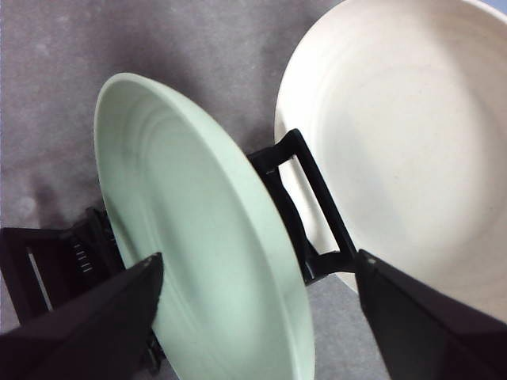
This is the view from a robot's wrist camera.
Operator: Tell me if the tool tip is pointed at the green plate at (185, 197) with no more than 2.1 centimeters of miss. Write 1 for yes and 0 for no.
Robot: 0
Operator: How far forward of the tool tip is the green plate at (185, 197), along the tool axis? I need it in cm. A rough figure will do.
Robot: That'd be 7 centimeters.
